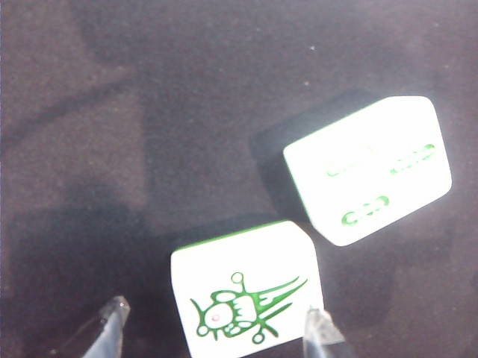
Measured along the approach axis, the fingertips are short of the neighbour by 2.7 cm.
The distance from the fingertips to the bird-marked tile is 1.2 cm.
With respect to the gripper tips, the lateral displacement of the neighbour is 4.6 cm right.
In the wrist camera frame, the gripper points at the neighbour by going up.
